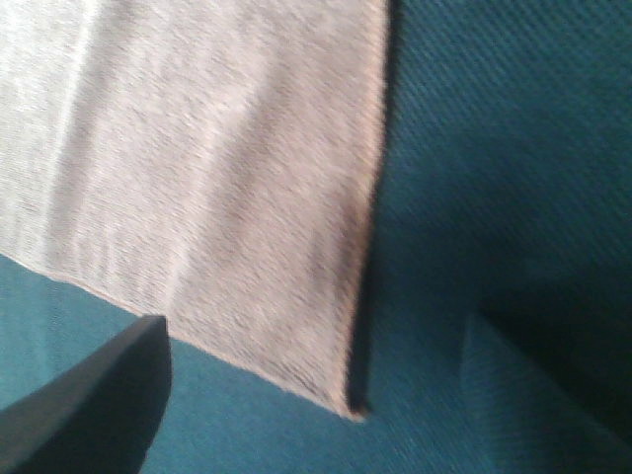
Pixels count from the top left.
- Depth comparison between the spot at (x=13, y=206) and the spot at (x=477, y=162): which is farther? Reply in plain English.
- It would be the spot at (x=13, y=206).
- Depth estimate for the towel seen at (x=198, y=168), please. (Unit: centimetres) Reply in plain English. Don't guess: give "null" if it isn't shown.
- I'd say 15.6 cm.
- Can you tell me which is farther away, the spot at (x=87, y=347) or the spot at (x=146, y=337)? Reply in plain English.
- The spot at (x=87, y=347).
